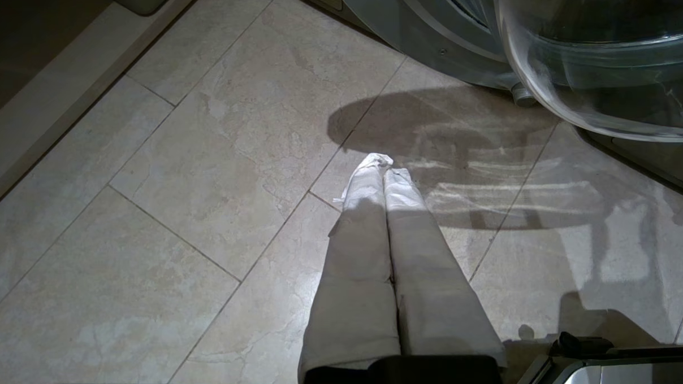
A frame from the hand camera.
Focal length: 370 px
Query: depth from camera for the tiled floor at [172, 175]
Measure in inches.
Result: 29.6
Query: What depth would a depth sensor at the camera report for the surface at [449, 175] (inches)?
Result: 28.3
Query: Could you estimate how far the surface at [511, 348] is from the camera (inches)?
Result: 25.3
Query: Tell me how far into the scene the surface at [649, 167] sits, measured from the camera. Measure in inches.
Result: 27.3
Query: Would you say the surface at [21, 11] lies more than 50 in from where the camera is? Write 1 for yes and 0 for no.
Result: 0
